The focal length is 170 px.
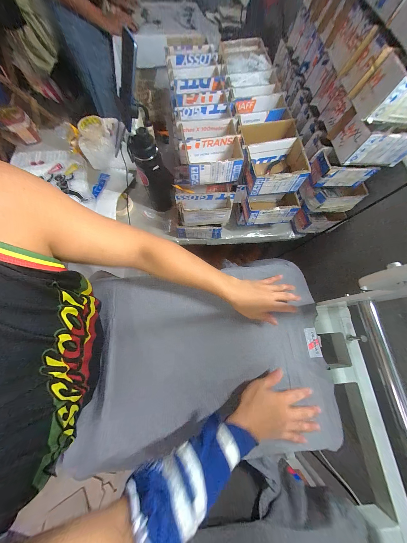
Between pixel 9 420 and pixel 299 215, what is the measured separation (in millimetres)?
791

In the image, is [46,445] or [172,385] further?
[172,385]

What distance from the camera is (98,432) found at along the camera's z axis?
1.206 ft

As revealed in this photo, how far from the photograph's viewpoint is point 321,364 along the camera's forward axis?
1.405ft

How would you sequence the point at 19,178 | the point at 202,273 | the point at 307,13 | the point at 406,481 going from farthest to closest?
the point at 307,13 → the point at 406,481 → the point at 202,273 → the point at 19,178

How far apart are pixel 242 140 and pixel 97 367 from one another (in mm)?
718

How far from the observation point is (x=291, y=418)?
1.119ft

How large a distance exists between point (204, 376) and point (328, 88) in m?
0.808

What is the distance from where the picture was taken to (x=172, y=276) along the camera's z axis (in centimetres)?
36.0

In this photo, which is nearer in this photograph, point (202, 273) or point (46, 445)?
point (46, 445)

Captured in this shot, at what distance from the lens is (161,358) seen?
1.358ft

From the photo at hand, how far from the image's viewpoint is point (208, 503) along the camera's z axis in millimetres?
251

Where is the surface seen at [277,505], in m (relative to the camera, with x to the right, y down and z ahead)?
(0.168, 0.527, 0.389)

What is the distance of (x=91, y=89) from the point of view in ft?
3.953

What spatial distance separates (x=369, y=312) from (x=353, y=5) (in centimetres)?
72.7

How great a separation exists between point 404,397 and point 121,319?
0.731 metres

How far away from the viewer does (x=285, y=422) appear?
33.2 centimetres

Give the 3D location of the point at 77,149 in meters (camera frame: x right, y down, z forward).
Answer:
(-0.537, -0.518, 0.735)

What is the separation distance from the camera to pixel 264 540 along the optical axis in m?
0.338

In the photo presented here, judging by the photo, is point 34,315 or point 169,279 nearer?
point 34,315

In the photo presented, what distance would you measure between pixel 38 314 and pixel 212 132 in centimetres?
63.8

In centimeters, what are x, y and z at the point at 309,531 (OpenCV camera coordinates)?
(21.3, 52.1, 34.7)

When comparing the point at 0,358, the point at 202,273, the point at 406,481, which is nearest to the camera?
the point at 0,358
